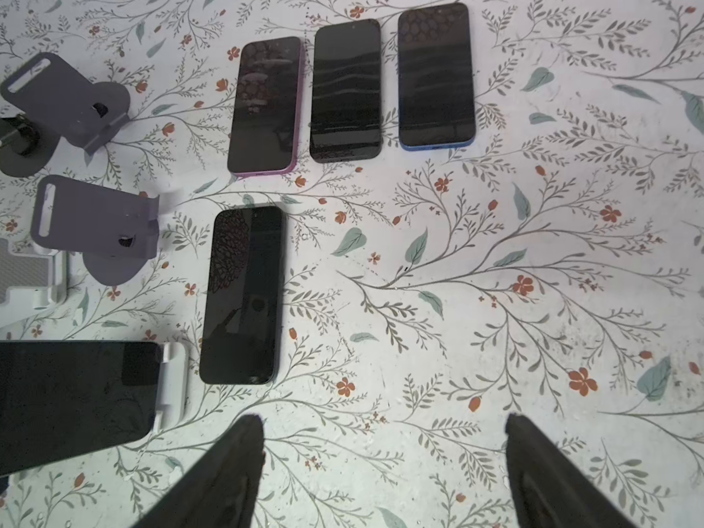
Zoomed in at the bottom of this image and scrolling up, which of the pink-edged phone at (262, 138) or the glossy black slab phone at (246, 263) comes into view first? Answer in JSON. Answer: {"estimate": "the glossy black slab phone"}
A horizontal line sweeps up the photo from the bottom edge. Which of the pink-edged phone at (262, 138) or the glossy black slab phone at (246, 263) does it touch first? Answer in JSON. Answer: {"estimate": "the glossy black slab phone"}
